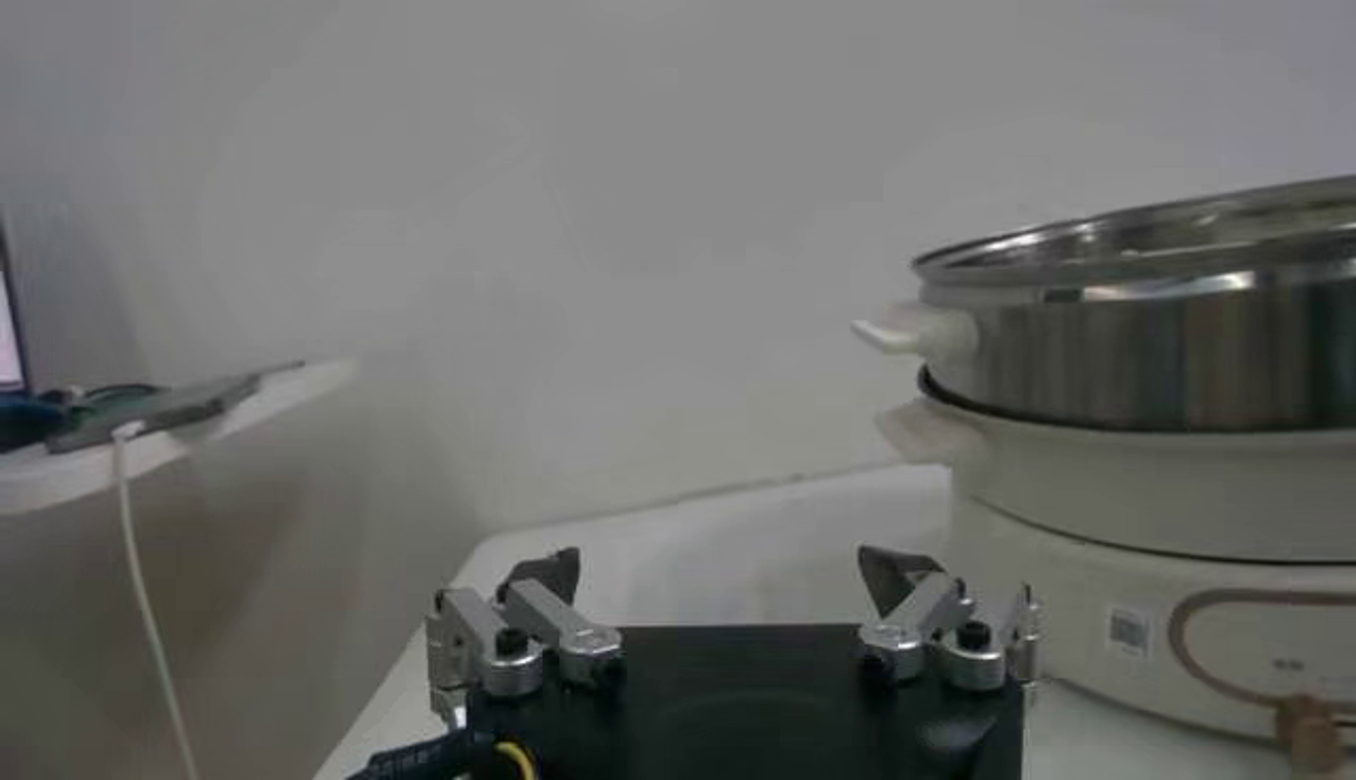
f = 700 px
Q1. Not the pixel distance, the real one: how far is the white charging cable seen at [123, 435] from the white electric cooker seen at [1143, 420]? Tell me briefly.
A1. Roughly 46.0cm in a straight line.

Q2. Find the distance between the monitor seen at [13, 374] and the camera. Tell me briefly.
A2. Close to 59.7cm.

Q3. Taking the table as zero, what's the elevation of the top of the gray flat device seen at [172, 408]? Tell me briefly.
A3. Its top is 22.0cm up.

